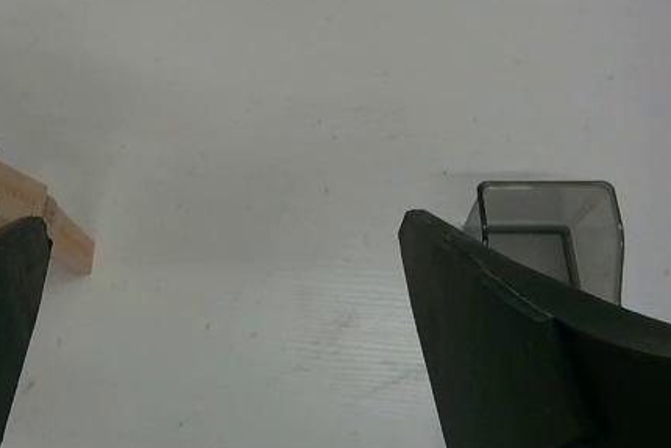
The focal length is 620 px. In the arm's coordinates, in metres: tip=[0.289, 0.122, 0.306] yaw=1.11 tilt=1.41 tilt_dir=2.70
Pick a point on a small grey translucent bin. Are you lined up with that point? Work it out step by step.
Small grey translucent bin: at (559, 228)
Spot straight below the gripper: (294, 403)
Offset right in the image ≈ 0.187 m
Offset up in the image ≈ 0.105 m
Image right, in the arm's axes = (cos(yaw), sin(yaw)) = (cos(1.11), sin(1.11)) = (0.445, 0.896)
Image up, in the arm's axes = (-sin(yaw), cos(yaw)) = (-0.896, 0.445)
Move = offset right × image right + offset up × image up = 0.187 × (0.445, 0.896) + 0.105 × (-0.896, 0.445) = (-0.011, 0.214) m
Target = tip + move = (0.289, 0.122) + (-0.011, 0.214) = (0.278, 0.336) m
Distance to move = √((-0.011)² + 0.214²) = 0.214 m
Lined up (within 0.02 m)? 0.214 ≥ 0.02, so no
